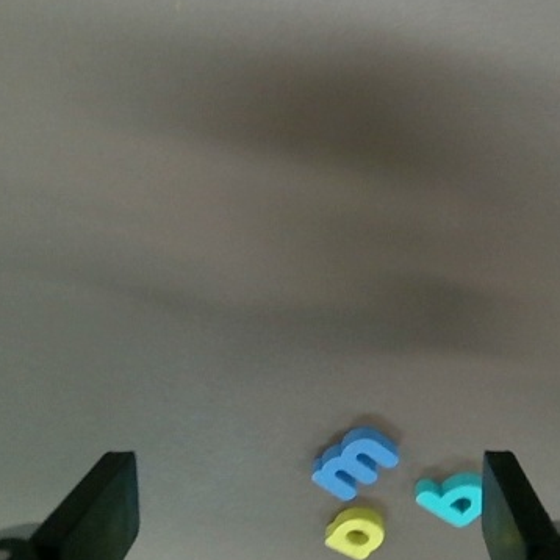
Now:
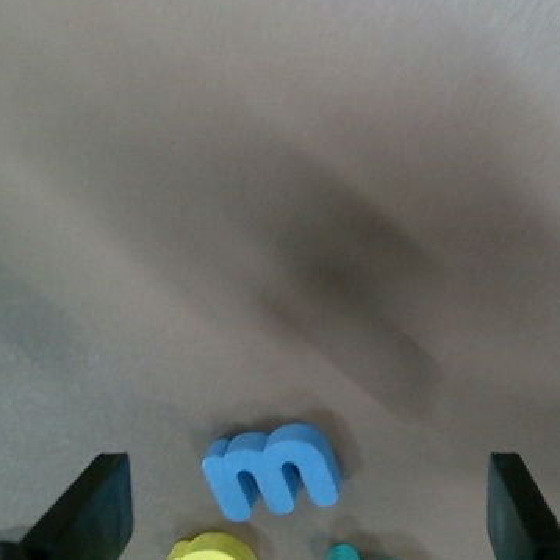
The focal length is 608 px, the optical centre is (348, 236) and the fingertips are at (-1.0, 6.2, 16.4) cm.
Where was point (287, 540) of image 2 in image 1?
[387, 493]
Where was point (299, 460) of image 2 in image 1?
[364, 450]
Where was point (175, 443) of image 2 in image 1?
[292, 474]
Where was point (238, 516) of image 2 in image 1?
[350, 496]
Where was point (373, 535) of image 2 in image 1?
[434, 466]
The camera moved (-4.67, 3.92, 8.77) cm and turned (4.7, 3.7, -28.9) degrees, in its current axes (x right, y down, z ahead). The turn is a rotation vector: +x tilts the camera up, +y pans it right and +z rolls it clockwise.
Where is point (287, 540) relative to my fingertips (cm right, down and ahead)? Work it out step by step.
Same point in image 1: (387, 493)
Lens distortion: small
Corrected for the turn = (387, 493) rotated by (-4.7, -3.7, 28.9) degrees = (203, 530)
Shift in x = 203 − 287 = -84 px
Pixels from centre = 203 − 348 = -145 px
Depth = (focal length × move right − pixels from centre × move ahead) ÷ shift = (608 × (-4.67) − (-145) × 8.77) ÷ (-84) = (-2839.36 − (-1271.65)) ÷ (-84) = -1567.71 ÷ (-84) = 18.7 cm
Right of the camera = (x − centre x) × depth ÷ focal length = (287 − 348) × 18.7 ÷ 608 = -1.9 cm
Down from the camera = (y − centre y) × depth ÷ focal length = (540 − 236) × 18.7 ÷ 608 = 9.3 cm
From the fingertips = (right, down, depth) − fingertips = (-1.9, 9.3, 18.7) − (-1.0, 6.2, 16.4) = (-0.9, 3.1, 2.3) cm
Between the fingers? no
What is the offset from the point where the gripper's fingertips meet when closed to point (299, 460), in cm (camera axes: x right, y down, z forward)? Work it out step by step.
Same point in image 1: (364, 450)
Lens distortion: small
Corrected for the turn = (364, 450) rotated by (-4.7, -3.7, 28.9) degrees = (204, 477)
Shift in x = 204 − 299 = -95 px
Pixels from centre = 204 − 348 = -144 px
Depth = (focal length × move right − pixels from centre × move ahead) ÷ shift = (608 × (-4.67) − (-144) × 8.77) ÷ (-95) = (-2839.36 − (-1262.88)) ÷ (-95) = -1576.48 ÷ (-95) = 16.6 cm
Right of the camera = (x − centre x) × depth ÷ focal length = (299 − 348) × 16.6 ÷ 608 = -1.3 cm
Down from the camera = (y − centre y) × depth ÷ focal length = (460 − 236) × 16.6 ÷ 608 = 6.1 cm
From the fingertips = (right, down, depth) − fingertips = (-1.3, 6.1, 16.6) − (-1.0, 6.2, 16.4) = (-0.3, -0.1, 0.2) cm
Between the fingers? yes
